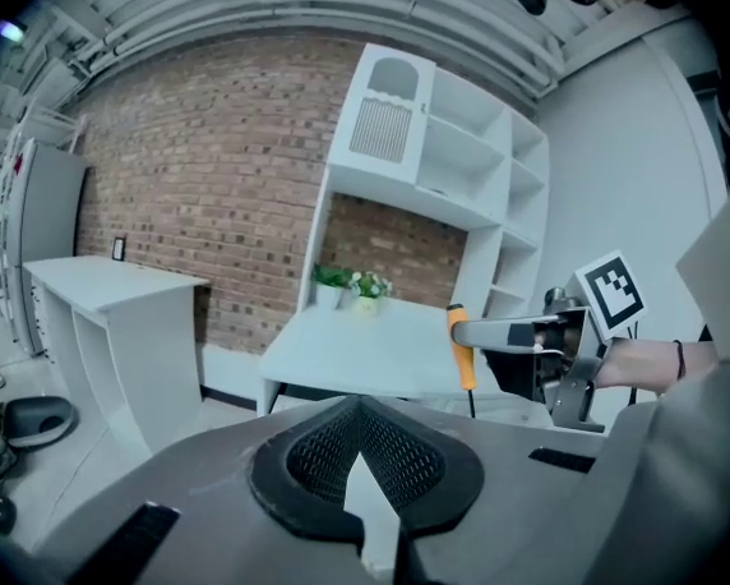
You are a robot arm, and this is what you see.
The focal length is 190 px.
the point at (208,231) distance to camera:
31 inches
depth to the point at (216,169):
29 inches
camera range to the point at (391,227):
36 inches
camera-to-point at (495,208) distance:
28 inches
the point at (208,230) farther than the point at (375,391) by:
19 inches
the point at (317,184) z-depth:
33 inches
